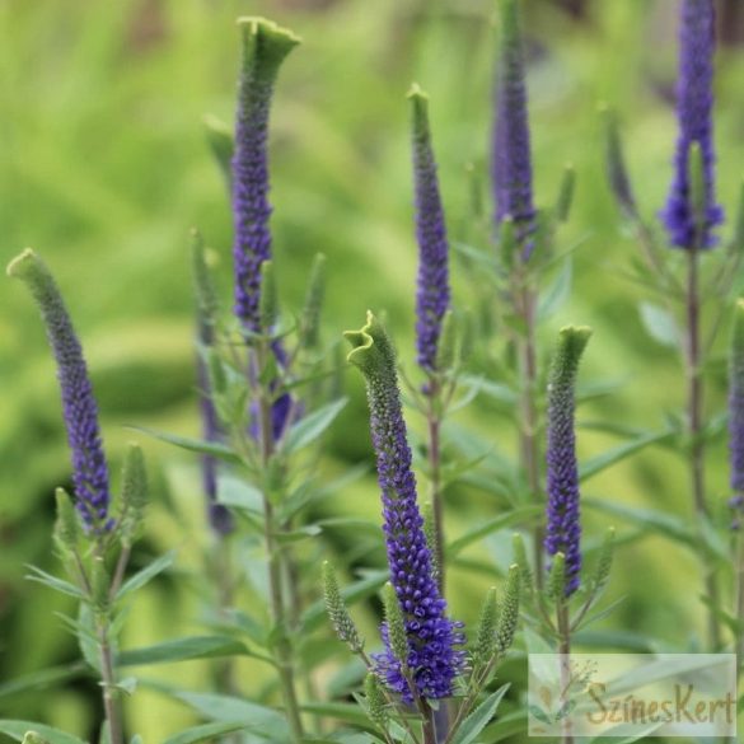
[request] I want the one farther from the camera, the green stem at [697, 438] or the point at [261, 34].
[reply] green stem at [697, 438]
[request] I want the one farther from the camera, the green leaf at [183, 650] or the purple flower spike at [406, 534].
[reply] green leaf
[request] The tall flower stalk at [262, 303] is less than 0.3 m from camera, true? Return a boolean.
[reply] False
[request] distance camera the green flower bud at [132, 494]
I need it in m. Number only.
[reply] 0.663
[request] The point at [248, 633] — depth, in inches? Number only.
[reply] 28.6
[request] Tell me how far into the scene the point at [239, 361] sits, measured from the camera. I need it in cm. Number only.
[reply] 73.5
